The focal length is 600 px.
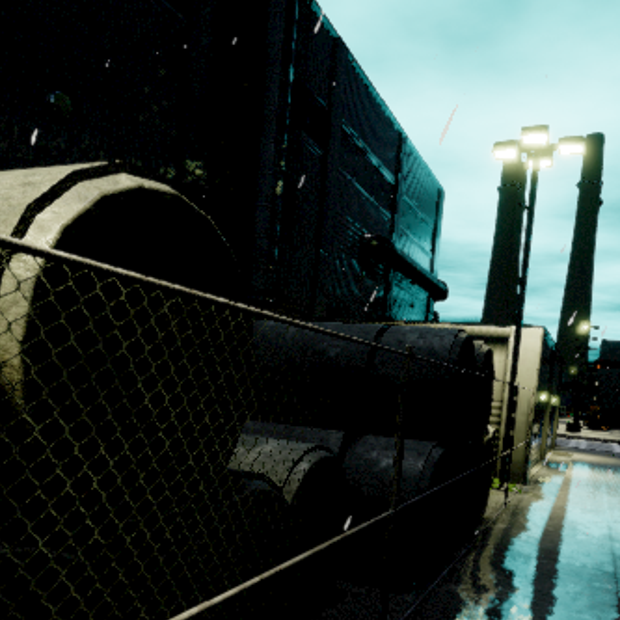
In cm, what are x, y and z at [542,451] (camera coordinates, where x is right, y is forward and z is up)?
(1037, 2536, -632)

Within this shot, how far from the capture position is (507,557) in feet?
31.6

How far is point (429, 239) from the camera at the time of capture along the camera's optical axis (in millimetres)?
37215

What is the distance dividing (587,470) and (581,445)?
20.1m

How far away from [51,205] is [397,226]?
1122 inches

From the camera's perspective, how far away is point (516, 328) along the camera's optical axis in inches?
683

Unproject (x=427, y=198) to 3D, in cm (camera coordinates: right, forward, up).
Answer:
(685, 3589, 608)

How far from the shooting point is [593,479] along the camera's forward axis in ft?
65.5

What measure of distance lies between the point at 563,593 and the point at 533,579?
0.53 meters

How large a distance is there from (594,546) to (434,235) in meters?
28.8

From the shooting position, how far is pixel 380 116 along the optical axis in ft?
93.3

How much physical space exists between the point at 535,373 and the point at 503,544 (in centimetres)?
931

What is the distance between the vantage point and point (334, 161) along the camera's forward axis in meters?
23.5

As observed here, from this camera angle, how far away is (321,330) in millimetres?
4075

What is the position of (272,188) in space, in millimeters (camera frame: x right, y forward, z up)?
(-947, 16939, 3070)

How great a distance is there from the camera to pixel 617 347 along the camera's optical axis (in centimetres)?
7188

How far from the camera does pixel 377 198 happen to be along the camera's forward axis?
28.8m
